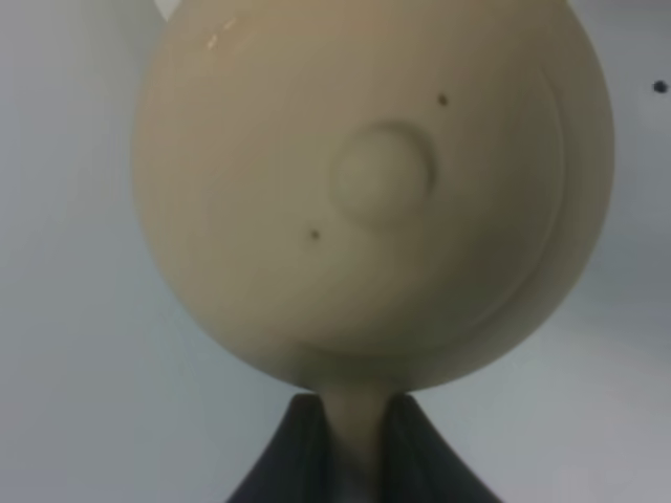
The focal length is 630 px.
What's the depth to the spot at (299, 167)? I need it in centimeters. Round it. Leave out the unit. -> 10
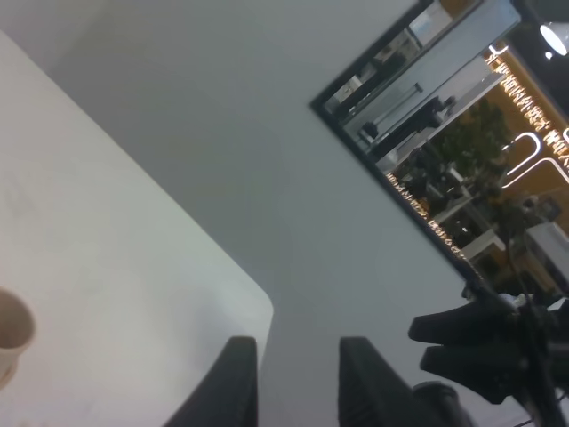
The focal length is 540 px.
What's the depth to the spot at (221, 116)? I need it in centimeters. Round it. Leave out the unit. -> 115
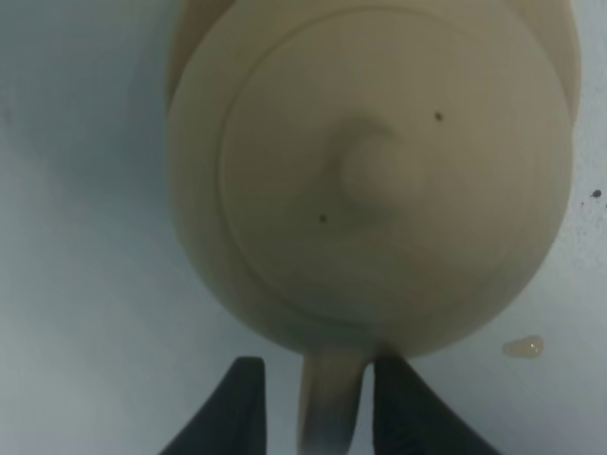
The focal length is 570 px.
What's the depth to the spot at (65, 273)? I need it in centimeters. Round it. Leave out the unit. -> 19
